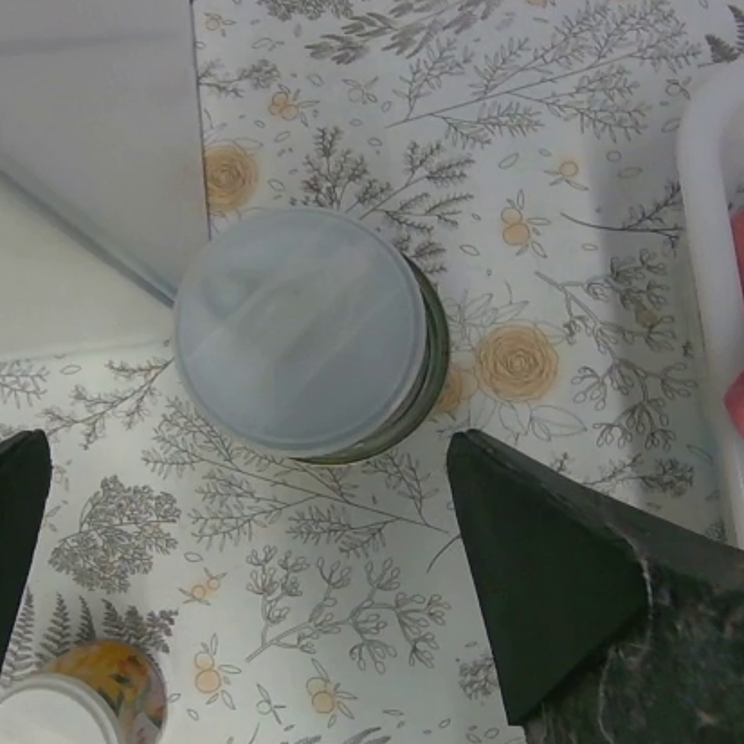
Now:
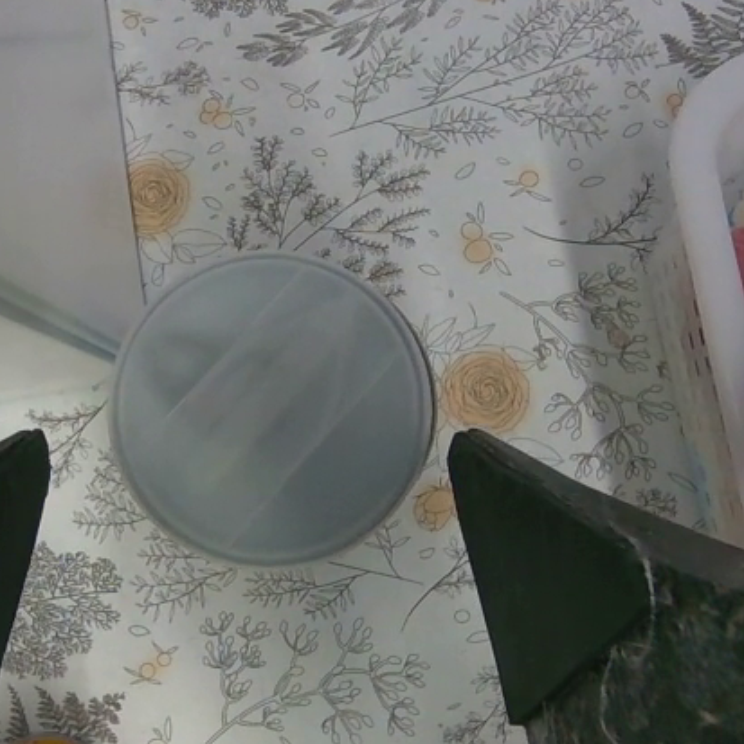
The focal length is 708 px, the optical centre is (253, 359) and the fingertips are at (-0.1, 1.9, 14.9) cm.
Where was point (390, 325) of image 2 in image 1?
[398, 269]
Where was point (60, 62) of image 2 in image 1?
[149, 58]
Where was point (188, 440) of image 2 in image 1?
[226, 357]
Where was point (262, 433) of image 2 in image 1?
[288, 348]
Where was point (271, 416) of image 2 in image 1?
[293, 335]
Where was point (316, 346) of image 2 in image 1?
[334, 282]
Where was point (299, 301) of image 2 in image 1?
[324, 245]
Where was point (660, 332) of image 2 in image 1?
[686, 314]
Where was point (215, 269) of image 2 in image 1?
[260, 220]
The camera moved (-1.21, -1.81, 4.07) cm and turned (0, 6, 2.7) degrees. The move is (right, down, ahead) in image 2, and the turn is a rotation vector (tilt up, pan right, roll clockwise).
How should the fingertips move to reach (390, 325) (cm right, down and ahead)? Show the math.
Match in image 1: (398, 269)
Lens distortion: small
Corrected for the turn = (398, 269) rotated by (0, -6, -2.7) degrees = (318, 265)
Disparity in x = 318 − 390 = -72 px
Pixels from centre = 318 − 253 = 65 px
Depth = (focal length × move right − pixels from centre × move ahead) / disparity = (708 × (-1.21) − 65 × 4.07) / (-72) = (-856.68 − 264.55) / (-72) = -1121.23 / (-72) = 15.6 cm
Right of the camera = (x − centre x) × depth / focal length = (390 − 253) × 15.6 / 708 = 3.0 cm
Down from the camera = (y − centre y) × depth / focal length = (325 − 359) × 15.6 / 708 = -0.7 cm
From the fingertips = (right, down, depth) − fingertips = (3.0, -0.7, 15.6) − (-0.1, 1.9, 14.9) = (3.1, -2.6, 0.7) cm
Would the fingertips close on that exact spot? no
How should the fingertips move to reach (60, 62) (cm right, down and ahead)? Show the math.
Match in image 1: (149, 58)
Lens distortion: small
Corrected for the turn = (149, 58) rotated by (0, -6, -2.7) degrees = (57, 58)
Disparity in y = 58 − 62 = -4 px, too small to triangulate
Estimated depth ≈ 24.8 cm
Right of the camera = (x − centre x) × depth / focal length = (60 − 253) × 24.8 / 708 = -6.8 cm
Down from the camera = (y − centre y) × depth / focal length = (62 − 359) × 24.8 / 708 = -10.4 cm
From the fingertips = (right, down, depth) − fingertips = (-6.8, -10.4, 24.8) − (-0.1, 1.9, 14.9) = (-6.7, -12.3, 9.9) cm
Would the fingertips close on that exact spot? no
